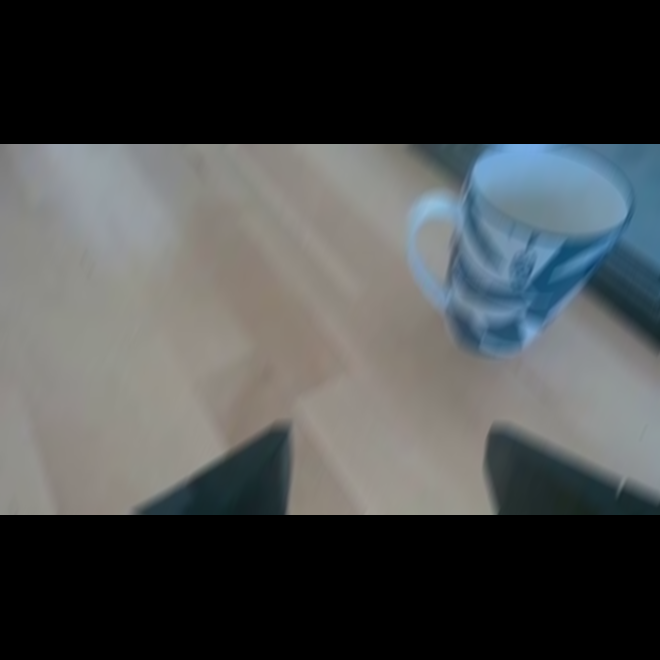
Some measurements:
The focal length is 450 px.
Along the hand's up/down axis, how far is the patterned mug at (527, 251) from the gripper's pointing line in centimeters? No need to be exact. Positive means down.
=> -4
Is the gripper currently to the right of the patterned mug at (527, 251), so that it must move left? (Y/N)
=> N
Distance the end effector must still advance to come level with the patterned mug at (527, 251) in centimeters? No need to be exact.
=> 13
